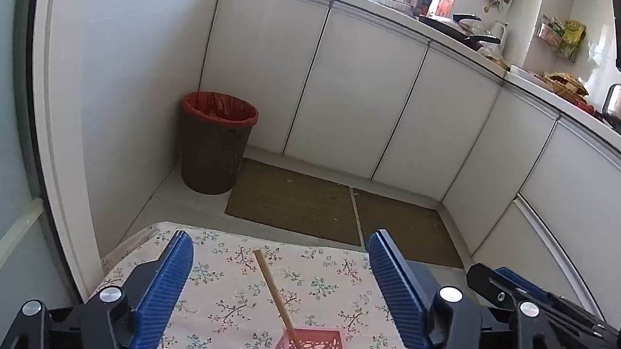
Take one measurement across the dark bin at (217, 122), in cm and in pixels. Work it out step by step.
Real size ≈ 36.2 cm
Edges: (191, 188), (225, 94)
Size in pixels = √((225 − 191)² + (188 − 94)²) = 100 px
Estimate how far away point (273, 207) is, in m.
1.064
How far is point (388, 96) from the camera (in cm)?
107.0
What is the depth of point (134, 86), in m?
0.599
